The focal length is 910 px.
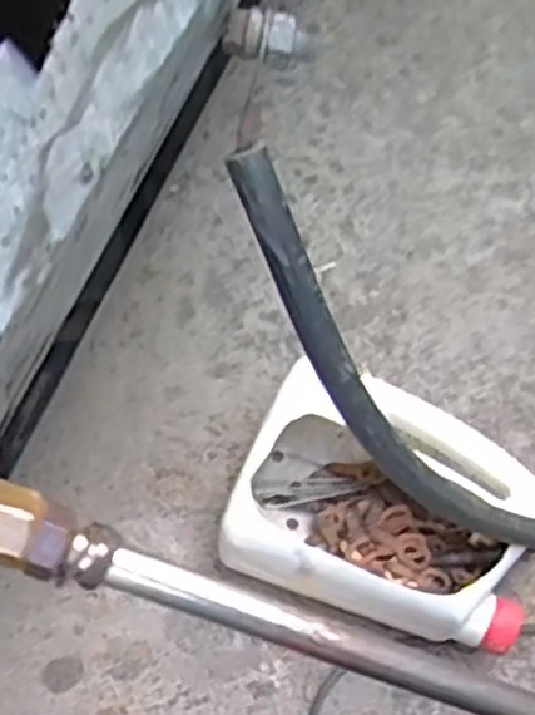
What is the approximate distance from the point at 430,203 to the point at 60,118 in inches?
23.77

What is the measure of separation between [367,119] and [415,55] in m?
0.10

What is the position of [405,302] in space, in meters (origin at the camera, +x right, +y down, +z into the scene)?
(0.121, -0.043, 0.831)

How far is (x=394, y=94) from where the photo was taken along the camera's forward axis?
949 millimetres

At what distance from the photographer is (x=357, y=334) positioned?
81.2 centimetres

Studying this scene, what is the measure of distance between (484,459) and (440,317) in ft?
0.55

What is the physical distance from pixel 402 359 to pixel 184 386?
0.19m

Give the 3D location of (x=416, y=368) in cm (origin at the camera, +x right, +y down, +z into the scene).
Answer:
(12.9, 1.3, 80.3)

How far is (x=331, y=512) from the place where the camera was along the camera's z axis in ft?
2.38

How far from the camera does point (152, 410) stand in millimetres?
784

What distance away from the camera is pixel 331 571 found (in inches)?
24.80

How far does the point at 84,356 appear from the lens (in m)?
0.79

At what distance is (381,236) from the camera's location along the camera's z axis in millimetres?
867

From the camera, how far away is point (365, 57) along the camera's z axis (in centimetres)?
96.6

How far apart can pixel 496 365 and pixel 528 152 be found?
0.23 m

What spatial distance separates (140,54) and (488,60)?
0.67 meters

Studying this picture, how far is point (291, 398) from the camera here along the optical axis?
0.68 m

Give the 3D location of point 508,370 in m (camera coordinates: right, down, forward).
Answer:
(0.208, 0.015, 0.808)
